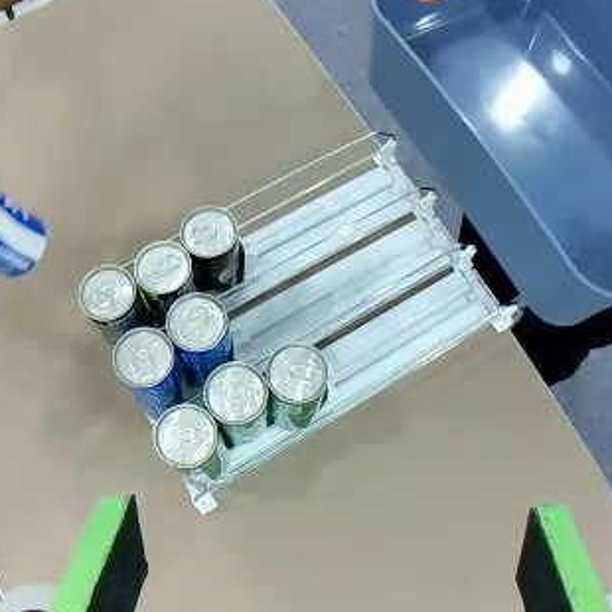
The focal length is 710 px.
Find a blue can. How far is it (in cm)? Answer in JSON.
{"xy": [145, 356], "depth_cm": 57.2}
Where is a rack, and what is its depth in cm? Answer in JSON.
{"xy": [358, 273], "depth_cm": 75.4}
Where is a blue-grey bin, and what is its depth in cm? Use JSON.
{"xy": [579, 135], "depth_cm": 56.2}
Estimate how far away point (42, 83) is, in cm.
81.8
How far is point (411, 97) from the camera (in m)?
0.522
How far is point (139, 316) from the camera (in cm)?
64.1
